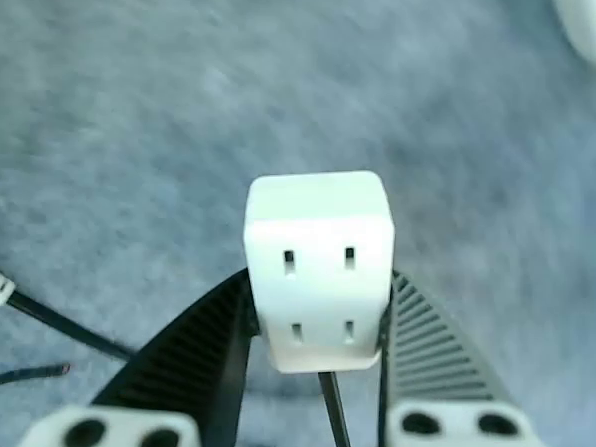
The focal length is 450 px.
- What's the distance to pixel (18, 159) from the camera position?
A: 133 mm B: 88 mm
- A: 133 mm
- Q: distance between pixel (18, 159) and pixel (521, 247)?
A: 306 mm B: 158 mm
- B: 158 mm
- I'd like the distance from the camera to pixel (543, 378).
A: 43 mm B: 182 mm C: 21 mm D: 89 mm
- B: 182 mm
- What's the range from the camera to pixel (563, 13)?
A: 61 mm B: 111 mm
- B: 111 mm
